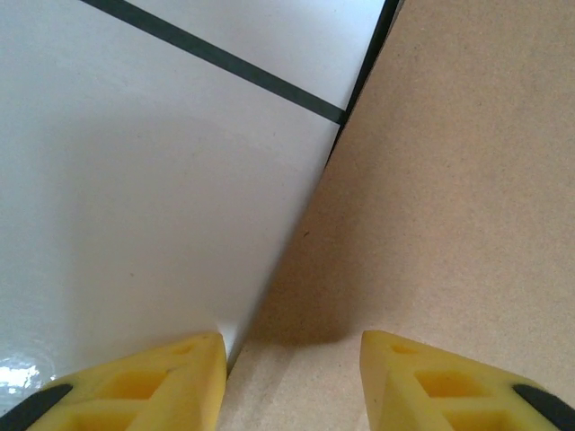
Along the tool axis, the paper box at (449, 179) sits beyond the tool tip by thirty-four millimetres.
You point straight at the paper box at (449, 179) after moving forty-nine millimetres to the right and thirty-five millimetres up.
